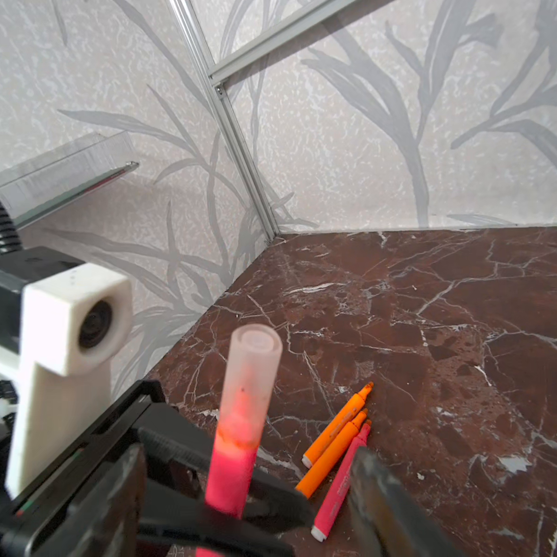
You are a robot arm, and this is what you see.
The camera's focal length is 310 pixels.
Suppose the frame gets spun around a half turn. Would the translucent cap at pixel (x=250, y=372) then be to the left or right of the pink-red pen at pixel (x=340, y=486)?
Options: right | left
right
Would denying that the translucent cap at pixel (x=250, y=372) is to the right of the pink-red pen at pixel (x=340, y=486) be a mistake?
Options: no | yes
no
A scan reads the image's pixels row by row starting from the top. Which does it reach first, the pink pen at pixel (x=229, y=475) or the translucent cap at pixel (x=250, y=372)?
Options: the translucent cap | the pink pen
the translucent cap
